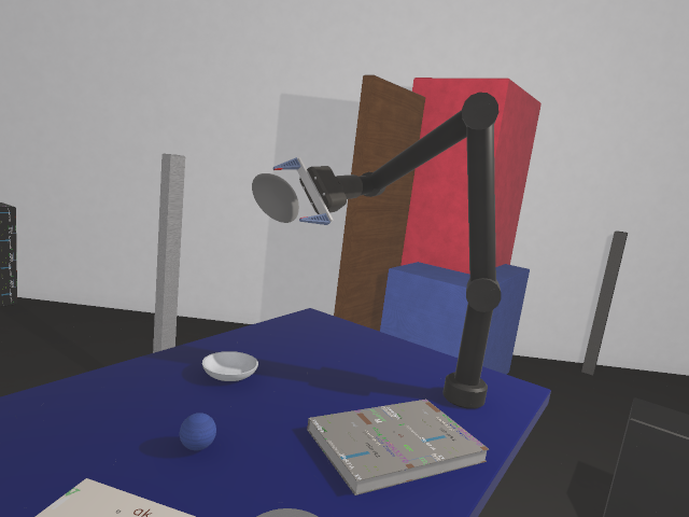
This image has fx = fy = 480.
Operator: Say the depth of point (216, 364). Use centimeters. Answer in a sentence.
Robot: The depth is 79.2 cm.
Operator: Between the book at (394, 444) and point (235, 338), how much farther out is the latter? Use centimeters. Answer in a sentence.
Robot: I'd say 32.3 cm.
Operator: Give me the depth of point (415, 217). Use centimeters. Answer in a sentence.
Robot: The camera is 252.0 cm from point (415, 217).
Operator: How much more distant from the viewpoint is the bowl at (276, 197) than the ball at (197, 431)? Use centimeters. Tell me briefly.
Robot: Estimated 22.0 cm.
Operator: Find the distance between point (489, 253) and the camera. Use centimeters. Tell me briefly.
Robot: Close to 72.9 cm.
